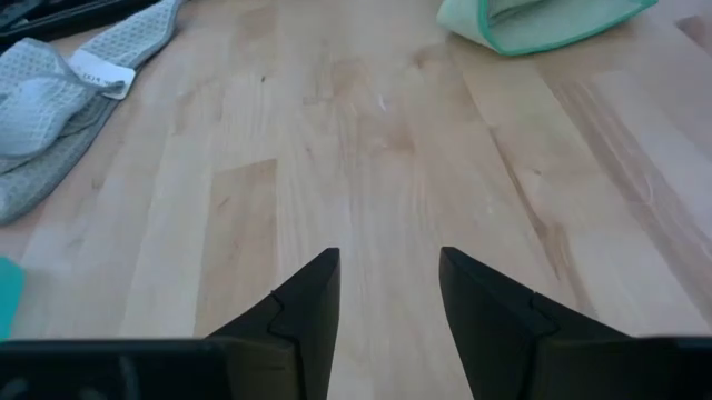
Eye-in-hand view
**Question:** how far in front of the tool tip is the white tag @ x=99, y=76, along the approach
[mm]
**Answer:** approximately 255 millimetres

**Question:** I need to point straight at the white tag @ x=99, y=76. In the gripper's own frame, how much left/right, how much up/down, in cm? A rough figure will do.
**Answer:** left: 25 centimetres / up: 5 centimetres

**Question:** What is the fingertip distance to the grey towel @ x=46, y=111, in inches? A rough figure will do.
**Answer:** approximately 13 inches

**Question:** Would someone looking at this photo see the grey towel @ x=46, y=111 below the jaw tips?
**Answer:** no

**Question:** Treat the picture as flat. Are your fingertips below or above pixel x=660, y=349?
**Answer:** above

